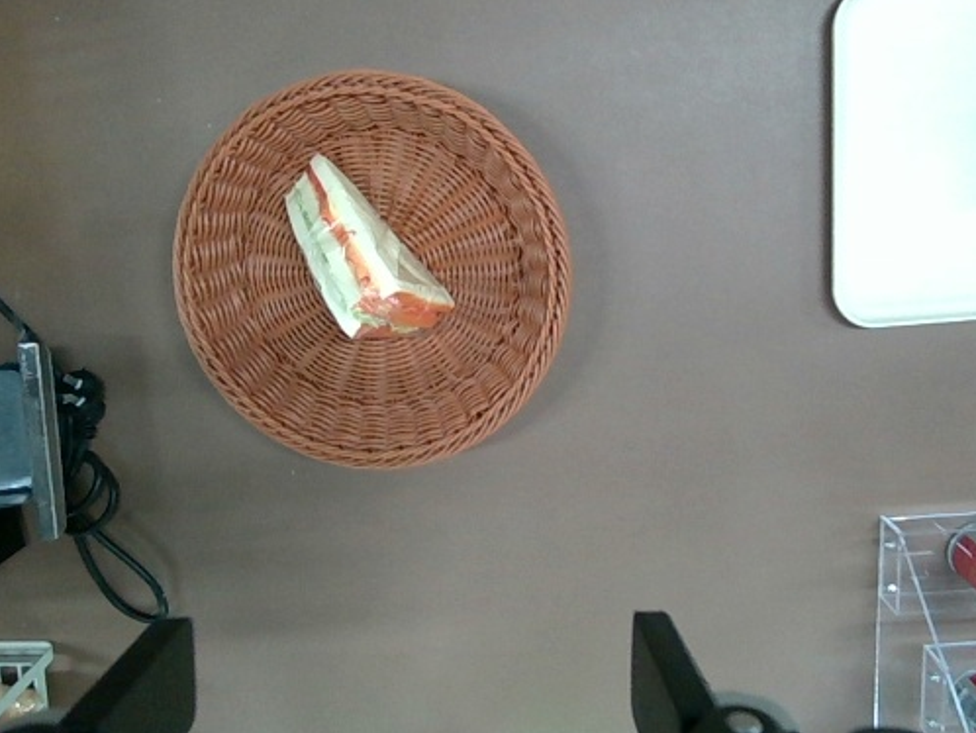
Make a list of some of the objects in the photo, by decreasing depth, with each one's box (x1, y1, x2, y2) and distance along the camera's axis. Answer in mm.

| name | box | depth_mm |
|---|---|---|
| round wicker basket | [174, 71, 570, 468] | 586 |
| wrapped sandwich | [286, 155, 455, 339] | 490 |

